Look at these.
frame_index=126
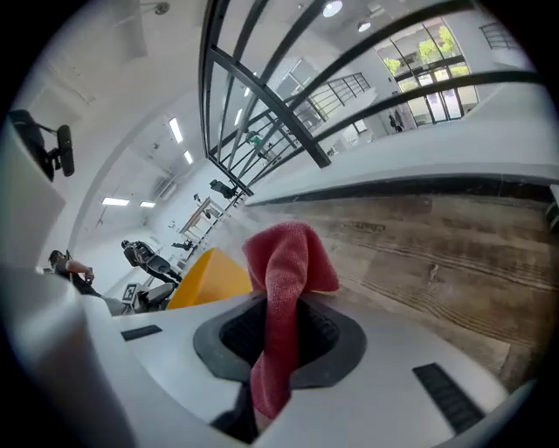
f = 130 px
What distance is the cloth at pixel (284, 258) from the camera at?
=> Close to 3.5 in.
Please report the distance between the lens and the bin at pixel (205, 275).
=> It's 5.3 in away.
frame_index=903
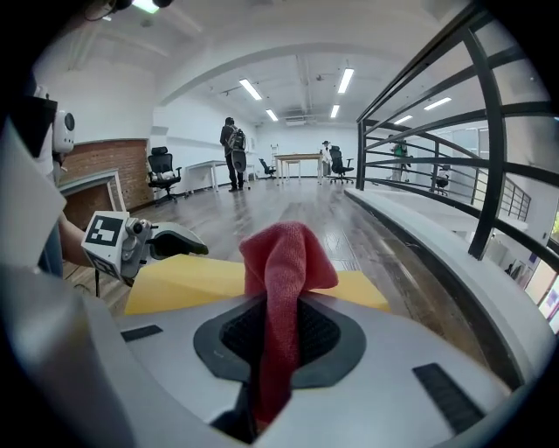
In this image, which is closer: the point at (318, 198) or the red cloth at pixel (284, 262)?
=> It's the red cloth at pixel (284, 262).
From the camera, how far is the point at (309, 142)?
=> That's 190.2 in.
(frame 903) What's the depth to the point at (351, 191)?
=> I'd estimate 57.1 in.
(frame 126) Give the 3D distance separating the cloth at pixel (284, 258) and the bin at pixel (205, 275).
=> Roughly 4.3 in in a straight line.
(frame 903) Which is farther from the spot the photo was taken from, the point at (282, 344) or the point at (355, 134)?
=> I'd go with the point at (355, 134).
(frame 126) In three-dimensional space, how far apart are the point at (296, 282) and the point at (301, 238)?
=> ~1.2 in
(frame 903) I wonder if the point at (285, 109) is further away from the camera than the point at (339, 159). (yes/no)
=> yes
